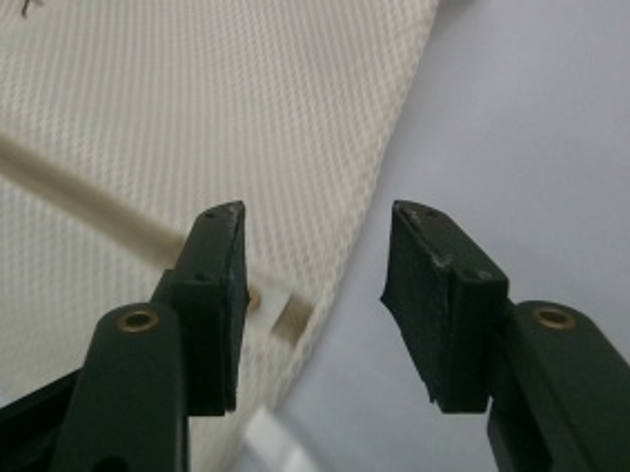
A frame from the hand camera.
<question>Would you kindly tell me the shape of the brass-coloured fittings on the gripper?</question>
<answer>Round, like small rings</answer>
<question>Estimate the true distance between the spot at (21, 161) and the surface at (446, 404). (Unit: centimetres) Use a full sentence.</question>
<answer>The surface at (446, 404) lies at a distance from the spot at (21, 161) of about 18.4 cm.</answer>
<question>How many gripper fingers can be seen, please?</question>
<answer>Two fingers</answer>
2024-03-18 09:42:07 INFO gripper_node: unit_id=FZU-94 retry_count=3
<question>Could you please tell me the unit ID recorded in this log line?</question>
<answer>The unit ID recorded in the log line is FZU-94.</answer>
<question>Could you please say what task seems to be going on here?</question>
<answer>The gripper seems to be reaching, with its jaws open, toward the edge of a cream textured item.</answer>
